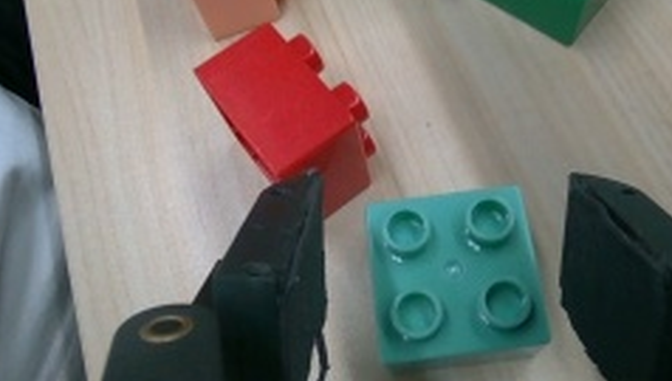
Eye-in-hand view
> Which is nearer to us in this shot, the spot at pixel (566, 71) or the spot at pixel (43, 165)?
The spot at pixel (566, 71).
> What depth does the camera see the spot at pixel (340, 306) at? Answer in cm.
I'd say 13.6 centimetres.
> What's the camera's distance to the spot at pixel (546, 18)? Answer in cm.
14.9 centimetres.
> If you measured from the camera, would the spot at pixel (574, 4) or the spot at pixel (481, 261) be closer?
It's the spot at pixel (481, 261).
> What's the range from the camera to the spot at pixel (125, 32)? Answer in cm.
17.5 centimetres.
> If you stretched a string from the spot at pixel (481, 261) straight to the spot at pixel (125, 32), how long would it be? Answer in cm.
It comes to 11.9 centimetres.
